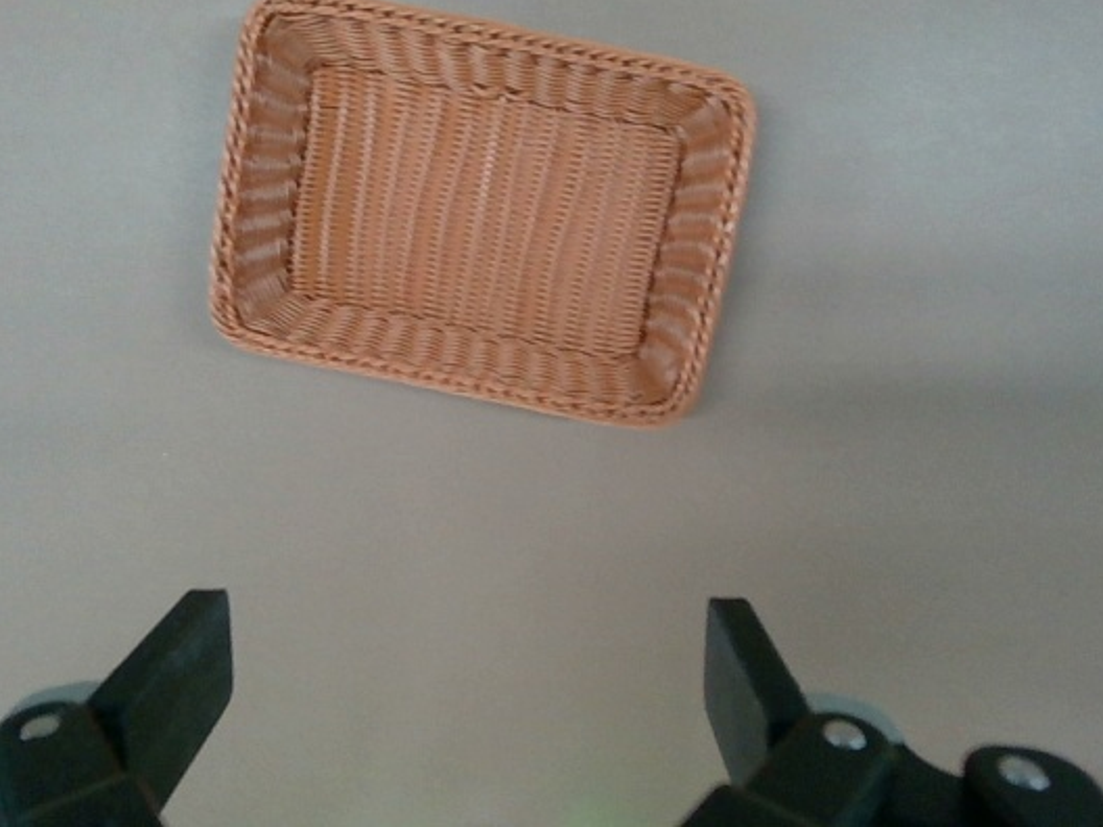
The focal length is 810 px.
For a 10cm opening, is the brown basket at <483, 209> narrow enough?
Nope.

How long is it, the brown basket at <483, 209>? No need to be exact.
34cm.

the depth at the brown basket at <483, 209>? No need to be exact.
60cm.

